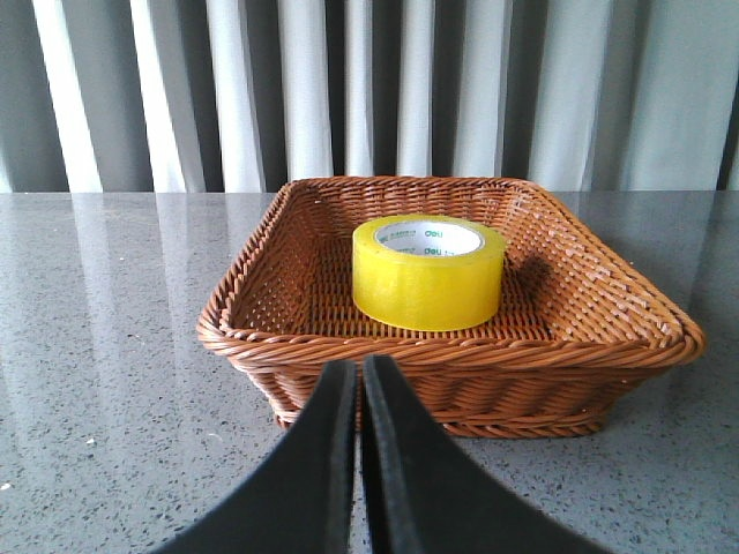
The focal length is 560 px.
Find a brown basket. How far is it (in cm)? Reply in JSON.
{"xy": [581, 329], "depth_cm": 35.2}
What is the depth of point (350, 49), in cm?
72.4
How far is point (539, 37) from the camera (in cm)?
73.0
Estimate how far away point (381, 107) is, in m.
0.765
